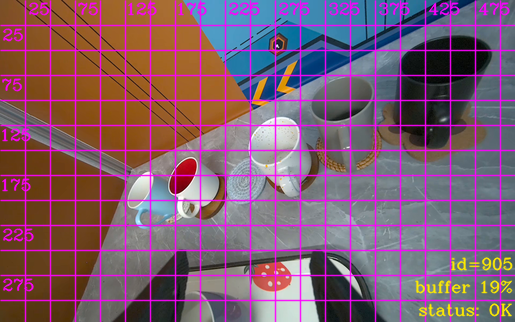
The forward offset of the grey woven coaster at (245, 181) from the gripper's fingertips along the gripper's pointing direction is 28.0 centimeters.
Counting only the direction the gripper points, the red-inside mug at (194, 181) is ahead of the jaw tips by 24.6 centimeters.
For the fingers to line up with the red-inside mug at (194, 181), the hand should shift 11.1 centimeters left.
